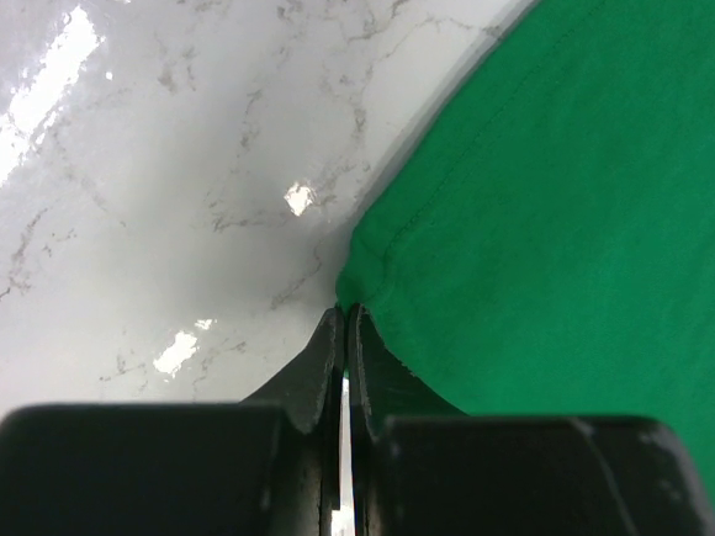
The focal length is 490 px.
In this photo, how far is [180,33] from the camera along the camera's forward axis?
0.372 feet

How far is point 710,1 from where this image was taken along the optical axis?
6.13 inches

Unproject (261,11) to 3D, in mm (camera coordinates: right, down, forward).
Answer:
(-24, -63, 117)

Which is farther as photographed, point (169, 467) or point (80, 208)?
point (80, 208)

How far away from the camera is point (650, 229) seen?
0.191 metres

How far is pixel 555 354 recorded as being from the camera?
0.203m

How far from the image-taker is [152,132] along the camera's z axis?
120 millimetres

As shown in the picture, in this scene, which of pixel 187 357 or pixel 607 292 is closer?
pixel 187 357

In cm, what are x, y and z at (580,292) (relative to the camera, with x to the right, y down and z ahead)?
(8.8, 1.0, 19.2)

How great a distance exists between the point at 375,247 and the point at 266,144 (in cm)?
4.6

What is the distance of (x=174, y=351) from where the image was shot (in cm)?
14.7

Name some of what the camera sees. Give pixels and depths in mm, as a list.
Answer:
- green t-shirt [567, 185]: 168 mm

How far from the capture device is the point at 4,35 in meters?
0.102

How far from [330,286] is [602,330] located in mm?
125

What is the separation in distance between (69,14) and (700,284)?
252 millimetres

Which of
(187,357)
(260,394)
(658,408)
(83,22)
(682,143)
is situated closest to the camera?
(260,394)

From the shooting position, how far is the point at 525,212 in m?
0.167

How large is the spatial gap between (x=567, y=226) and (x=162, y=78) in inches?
5.58
